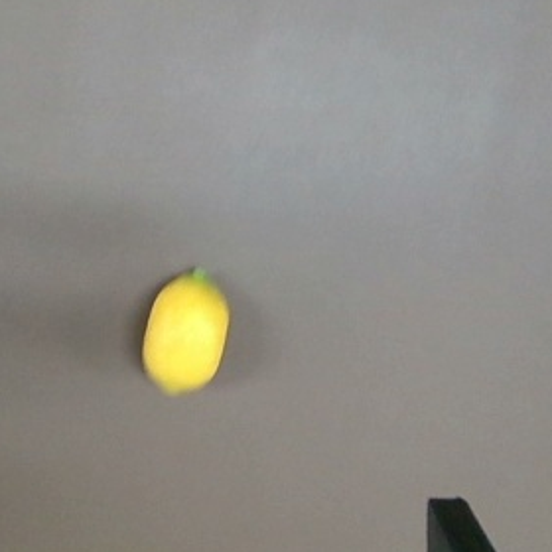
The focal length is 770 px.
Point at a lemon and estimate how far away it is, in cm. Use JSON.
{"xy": [186, 330], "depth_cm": 54.6}
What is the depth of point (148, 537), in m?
0.62
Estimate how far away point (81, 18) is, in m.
0.57
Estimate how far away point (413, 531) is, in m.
0.64
